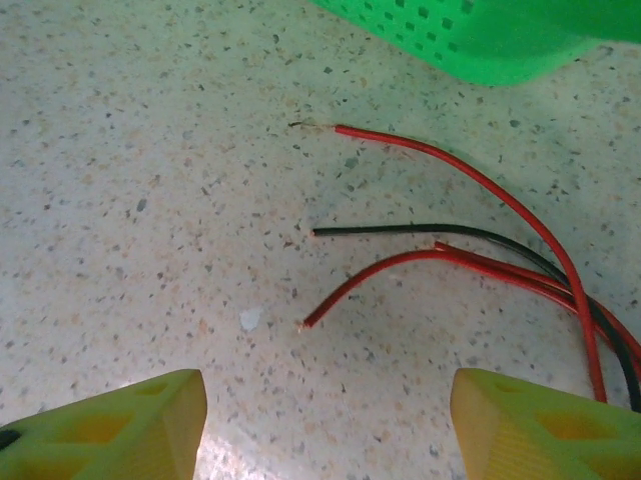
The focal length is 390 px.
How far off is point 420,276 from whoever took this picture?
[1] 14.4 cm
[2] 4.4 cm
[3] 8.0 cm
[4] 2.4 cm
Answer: [1] 14.4 cm
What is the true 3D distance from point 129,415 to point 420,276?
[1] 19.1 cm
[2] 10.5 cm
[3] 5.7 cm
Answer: [2] 10.5 cm
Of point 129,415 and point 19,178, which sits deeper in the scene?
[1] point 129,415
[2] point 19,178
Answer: [2] point 19,178
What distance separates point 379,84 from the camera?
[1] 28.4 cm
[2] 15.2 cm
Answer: [2] 15.2 cm
